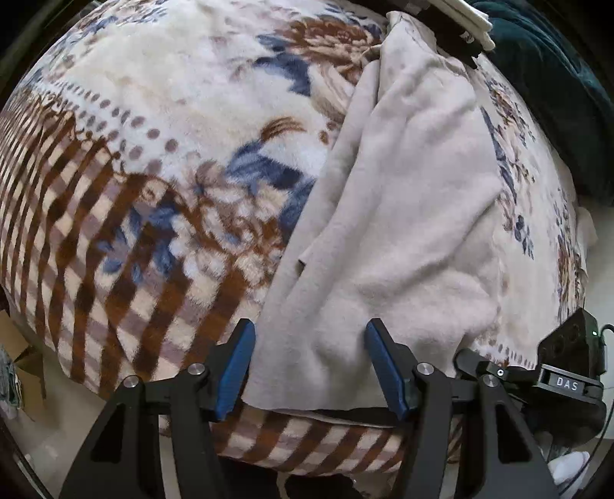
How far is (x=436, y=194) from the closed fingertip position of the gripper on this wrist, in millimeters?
114

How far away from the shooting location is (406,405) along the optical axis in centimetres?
6.1

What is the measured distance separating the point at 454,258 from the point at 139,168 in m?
0.21

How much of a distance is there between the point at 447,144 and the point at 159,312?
8.74 inches

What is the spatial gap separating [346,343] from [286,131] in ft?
0.44

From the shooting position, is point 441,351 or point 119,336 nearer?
point 119,336

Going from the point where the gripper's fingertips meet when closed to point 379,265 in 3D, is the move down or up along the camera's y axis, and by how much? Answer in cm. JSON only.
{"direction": "up", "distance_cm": 3.1}

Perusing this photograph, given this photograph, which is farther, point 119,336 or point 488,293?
point 488,293

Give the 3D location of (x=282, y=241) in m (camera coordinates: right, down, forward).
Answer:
(-0.014, -0.010, 0.131)

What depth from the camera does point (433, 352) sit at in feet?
0.40

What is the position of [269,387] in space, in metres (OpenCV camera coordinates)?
(-0.020, 0.066, 0.107)

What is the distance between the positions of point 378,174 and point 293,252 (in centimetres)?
6.5

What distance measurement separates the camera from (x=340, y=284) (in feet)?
0.38

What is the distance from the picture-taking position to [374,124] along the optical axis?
4.97 inches

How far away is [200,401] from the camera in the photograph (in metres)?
0.06

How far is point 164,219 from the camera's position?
115 mm

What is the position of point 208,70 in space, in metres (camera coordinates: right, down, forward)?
(-0.079, -0.148, 0.128)

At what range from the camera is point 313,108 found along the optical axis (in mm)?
145

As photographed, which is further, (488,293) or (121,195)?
(488,293)

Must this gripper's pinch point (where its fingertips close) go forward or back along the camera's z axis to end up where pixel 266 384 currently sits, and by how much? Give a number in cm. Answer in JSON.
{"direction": "back", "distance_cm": 2.4}

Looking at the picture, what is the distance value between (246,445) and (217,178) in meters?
0.17

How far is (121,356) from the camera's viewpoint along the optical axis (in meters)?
0.10

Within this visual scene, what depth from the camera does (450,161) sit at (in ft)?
0.45

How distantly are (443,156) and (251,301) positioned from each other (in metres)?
0.16

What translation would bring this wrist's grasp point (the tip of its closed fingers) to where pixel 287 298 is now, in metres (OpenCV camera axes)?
(-0.010, -0.016, -0.017)
